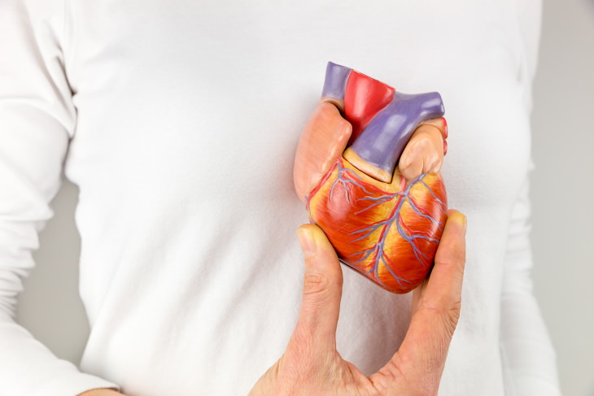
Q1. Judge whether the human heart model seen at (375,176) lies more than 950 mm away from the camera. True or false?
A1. false

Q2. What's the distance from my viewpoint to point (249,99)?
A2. 471 mm

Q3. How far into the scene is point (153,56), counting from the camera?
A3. 470 mm

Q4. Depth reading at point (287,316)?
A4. 493 mm

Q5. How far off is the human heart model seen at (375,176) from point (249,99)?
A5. 96 mm

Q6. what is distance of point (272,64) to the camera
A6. 480 mm

